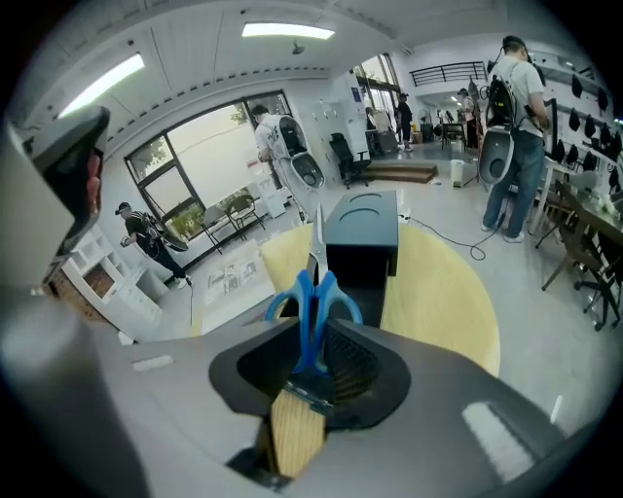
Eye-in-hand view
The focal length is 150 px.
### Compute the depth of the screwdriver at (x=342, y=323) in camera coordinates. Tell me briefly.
I can't see the screwdriver here.

